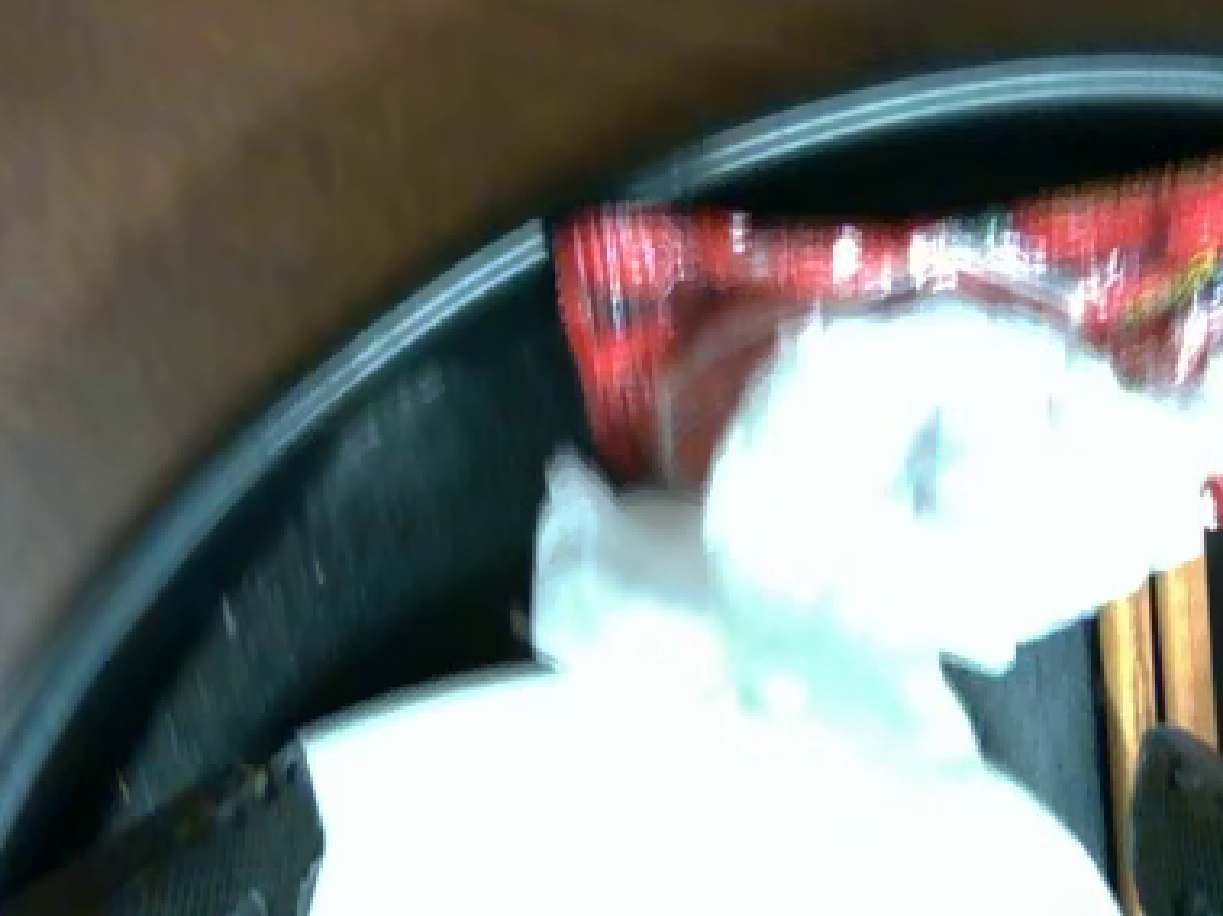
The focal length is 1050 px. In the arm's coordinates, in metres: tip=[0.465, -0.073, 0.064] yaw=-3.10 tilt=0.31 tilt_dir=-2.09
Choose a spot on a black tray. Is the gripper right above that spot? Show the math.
Black tray: at (317, 582)
Going straight down, the gripper lands at: (668, 613)
Offset right in the image ≈ -0.049 m
Offset up in the image ≈ -0.003 m
Image right, in the arm's axes = (cos(yaw), sin(yaw)) = (cos(-3.10), sin(-3.10)) = (-0.999, -0.042)
Image up, in the arm's axes = (-sin(yaw), cos(yaw)) = (0.042, -0.999)
Move = offset right * image right + offset up * image up = -0.049 * (-0.999, -0.042) + (-0.003) * (0.042, -0.999) = (0.049, 0.005) m
Target = tip + move = (0.465, -0.073) + (0.049, 0.005) = (0.514, -0.068) m
Length of the move = sqrt(0.049^2 + 0.005^2) = 0.049 m
Lined up (within 0.02 m)? 0.049 >= 0.02, so no
